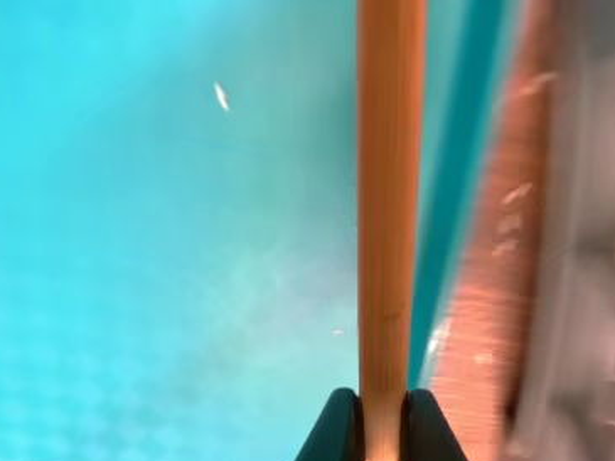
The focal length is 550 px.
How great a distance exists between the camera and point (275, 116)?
0.172m

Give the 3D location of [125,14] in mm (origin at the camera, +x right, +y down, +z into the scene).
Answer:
(-52, -63, 166)

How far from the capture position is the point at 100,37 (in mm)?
171

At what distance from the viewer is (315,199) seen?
0.182 meters

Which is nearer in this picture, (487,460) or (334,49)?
(334,49)

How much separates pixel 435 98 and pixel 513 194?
40mm

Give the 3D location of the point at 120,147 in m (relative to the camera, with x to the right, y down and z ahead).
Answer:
(-0.059, -0.027, 0.185)

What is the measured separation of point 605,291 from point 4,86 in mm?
208

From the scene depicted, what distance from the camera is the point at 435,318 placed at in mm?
191

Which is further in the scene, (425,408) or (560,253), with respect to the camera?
(560,253)

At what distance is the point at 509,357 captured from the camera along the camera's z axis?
0.652 feet

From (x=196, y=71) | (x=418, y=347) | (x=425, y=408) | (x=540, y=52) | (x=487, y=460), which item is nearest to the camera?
(x=425, y=408)

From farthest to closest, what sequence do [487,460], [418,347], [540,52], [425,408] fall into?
[487,460] → [418,347] → [540,52] → [425,408]

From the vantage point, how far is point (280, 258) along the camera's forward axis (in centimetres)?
19.3

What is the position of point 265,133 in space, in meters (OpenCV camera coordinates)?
(-0.013, -0.031, 0.175)

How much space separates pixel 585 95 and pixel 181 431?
0.201 metres

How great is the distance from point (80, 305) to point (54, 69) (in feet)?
0.284

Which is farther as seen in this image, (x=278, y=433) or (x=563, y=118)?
(x=278, y=433)

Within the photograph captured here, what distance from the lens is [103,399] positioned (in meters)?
0.235

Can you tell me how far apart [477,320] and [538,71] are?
0.296 feet

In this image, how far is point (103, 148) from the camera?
186 millimetres

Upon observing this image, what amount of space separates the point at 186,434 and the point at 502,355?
0.441 ft

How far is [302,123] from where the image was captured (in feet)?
0.562
